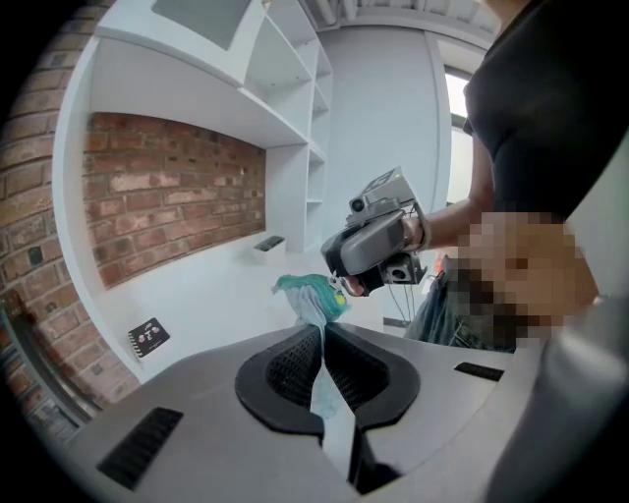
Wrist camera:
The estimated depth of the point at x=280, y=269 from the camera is 21.8 in.
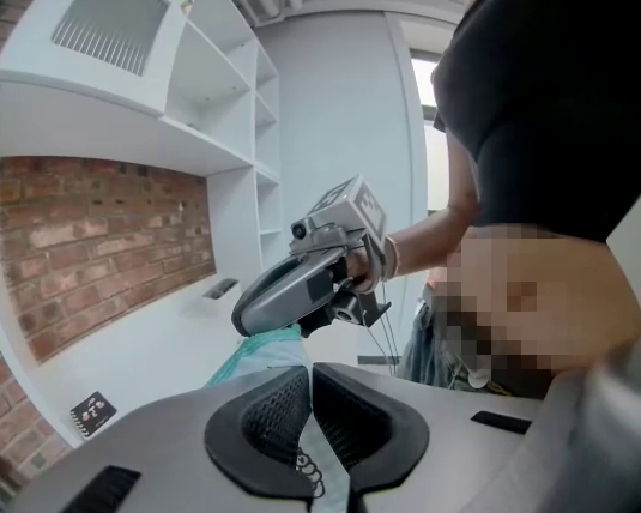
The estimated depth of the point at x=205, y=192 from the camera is 30.2 in.
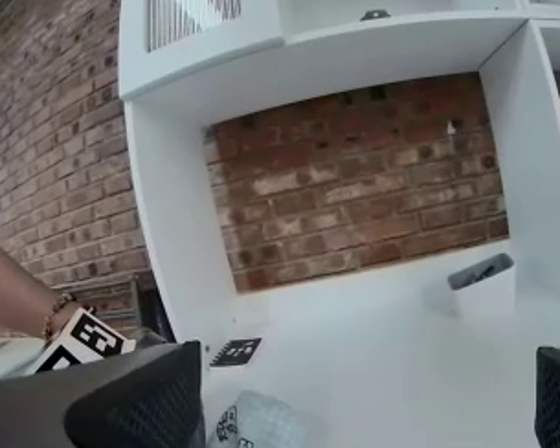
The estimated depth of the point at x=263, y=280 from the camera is 30.3 in.
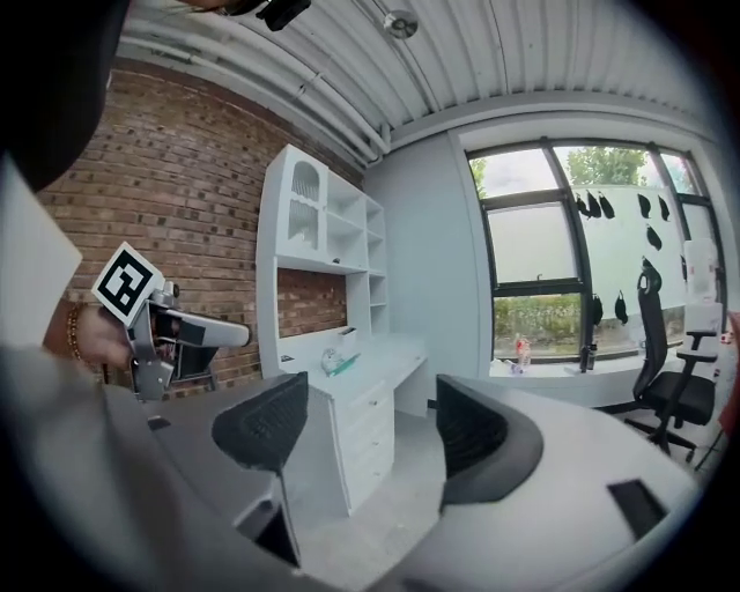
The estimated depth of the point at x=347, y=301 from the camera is 55.9 in.
